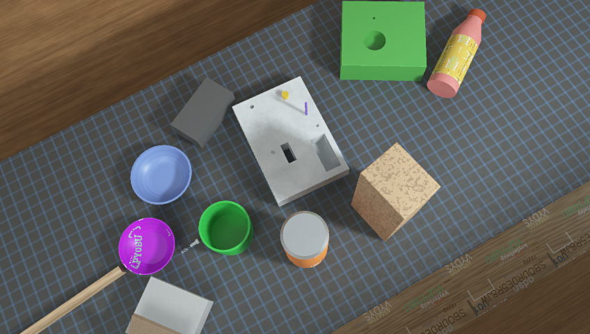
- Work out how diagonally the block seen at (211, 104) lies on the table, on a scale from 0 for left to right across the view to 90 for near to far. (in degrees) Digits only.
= 57
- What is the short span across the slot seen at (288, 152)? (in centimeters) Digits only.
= 1.4
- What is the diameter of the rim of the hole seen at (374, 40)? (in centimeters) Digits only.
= 3.7
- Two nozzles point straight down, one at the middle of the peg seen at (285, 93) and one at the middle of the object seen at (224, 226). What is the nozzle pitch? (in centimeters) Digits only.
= 23.9
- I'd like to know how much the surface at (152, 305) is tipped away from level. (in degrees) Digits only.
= 0
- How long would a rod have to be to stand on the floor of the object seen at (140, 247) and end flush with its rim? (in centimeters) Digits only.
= 2.4
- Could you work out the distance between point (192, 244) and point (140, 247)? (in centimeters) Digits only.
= 8.4
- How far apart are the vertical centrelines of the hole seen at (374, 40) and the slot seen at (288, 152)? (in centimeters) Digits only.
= 23.6
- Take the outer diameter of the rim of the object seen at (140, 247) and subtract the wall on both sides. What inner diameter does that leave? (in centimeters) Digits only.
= 8.5
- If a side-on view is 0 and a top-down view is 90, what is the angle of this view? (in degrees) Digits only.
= 73
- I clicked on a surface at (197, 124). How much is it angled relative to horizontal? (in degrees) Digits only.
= 0
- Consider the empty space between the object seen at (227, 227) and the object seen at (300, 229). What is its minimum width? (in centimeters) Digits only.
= 5.0
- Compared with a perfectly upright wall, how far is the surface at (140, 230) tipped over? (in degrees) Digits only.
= 41
